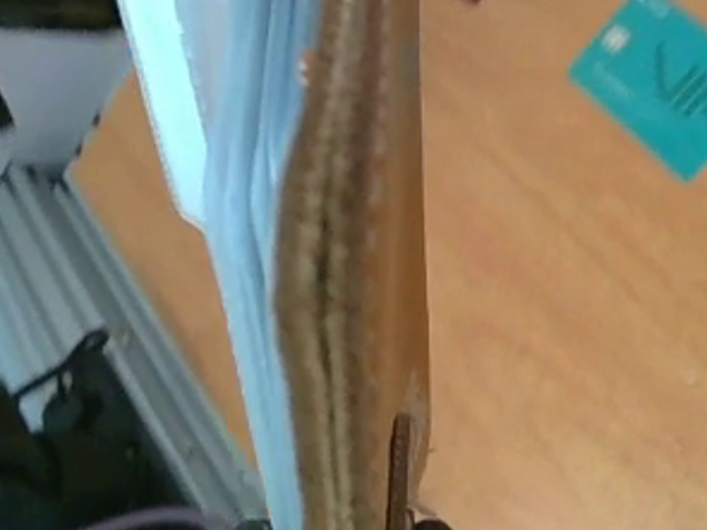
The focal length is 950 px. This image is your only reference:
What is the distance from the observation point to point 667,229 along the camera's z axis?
0.393m

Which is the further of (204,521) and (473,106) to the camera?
(204,521)

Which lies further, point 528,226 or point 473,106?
point 473,106

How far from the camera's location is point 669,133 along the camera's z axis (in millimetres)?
401

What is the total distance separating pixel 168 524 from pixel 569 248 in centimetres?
28.1

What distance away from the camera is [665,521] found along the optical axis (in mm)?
371

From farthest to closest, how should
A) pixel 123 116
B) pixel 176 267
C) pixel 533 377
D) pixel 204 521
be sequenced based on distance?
pixel 123 116 > pixel 176 267 > pixel 204 521 > pixel 533 377

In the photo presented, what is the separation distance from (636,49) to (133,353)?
0.362m

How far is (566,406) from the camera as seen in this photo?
407 millimetres

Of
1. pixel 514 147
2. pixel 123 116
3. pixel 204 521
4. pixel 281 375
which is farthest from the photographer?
pixel 123 116

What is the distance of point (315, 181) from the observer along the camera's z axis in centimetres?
7.7

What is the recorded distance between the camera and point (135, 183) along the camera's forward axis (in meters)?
0.651

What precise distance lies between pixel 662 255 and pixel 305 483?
0.341m

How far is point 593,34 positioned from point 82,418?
15.45 inches

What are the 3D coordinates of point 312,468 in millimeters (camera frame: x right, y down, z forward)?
(-3, 17, 78)

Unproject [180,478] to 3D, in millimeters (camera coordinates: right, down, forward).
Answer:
(-100, 123, 547)

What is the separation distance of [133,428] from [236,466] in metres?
0.086

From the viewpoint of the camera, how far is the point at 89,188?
2.263 ft

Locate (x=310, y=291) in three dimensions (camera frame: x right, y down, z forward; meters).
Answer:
(-0.004, 0.002, 0.077)

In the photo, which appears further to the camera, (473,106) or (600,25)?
(473,106)

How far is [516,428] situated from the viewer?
421 mm

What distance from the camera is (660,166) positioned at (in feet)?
1.313

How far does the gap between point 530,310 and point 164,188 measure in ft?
0.973
